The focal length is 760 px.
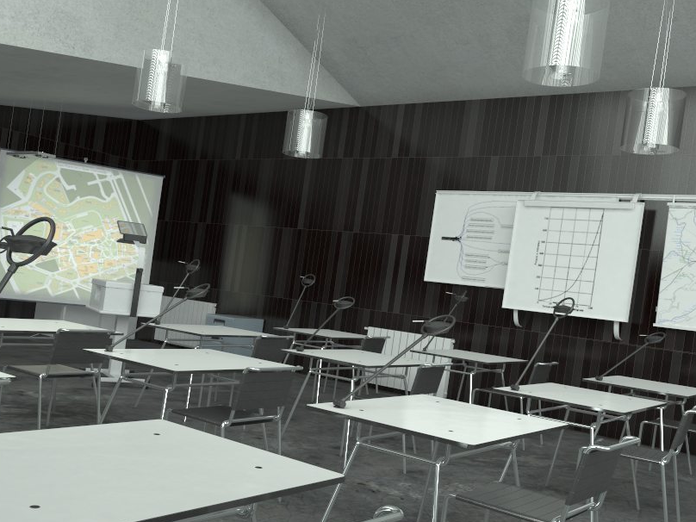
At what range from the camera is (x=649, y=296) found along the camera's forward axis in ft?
23.0

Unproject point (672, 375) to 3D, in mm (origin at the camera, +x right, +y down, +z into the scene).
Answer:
(2862, 1010, 6841)

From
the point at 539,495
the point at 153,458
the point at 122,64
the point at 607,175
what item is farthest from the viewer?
the point at 607,175

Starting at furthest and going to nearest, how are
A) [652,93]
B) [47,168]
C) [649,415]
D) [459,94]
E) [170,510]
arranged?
[47,168], [459,94], [649,415], [652,93], [170,510]

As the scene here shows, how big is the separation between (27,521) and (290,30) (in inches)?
288

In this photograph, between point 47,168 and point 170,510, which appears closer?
point 170,510

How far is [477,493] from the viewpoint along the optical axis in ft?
9.31

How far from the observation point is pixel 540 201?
293 inches

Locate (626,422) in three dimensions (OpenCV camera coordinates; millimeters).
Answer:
(1627, 945, 4506)

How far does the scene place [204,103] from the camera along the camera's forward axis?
9.14 m

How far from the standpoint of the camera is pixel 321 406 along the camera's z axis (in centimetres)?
287

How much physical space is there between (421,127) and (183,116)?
3.90 metres

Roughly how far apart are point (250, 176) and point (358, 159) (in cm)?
171

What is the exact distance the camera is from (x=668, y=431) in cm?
682

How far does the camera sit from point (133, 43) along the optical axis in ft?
21.1

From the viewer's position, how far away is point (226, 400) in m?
6.61

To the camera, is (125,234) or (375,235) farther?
(375,235)

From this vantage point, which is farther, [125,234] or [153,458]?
[125,234]

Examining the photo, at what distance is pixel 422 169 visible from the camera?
854 centimetres

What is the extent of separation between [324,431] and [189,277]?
5.18 meters

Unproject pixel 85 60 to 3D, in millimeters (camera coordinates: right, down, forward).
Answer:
(-2129, -1625, 6171)

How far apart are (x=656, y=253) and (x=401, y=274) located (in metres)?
2.66

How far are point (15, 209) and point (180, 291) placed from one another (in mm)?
2441
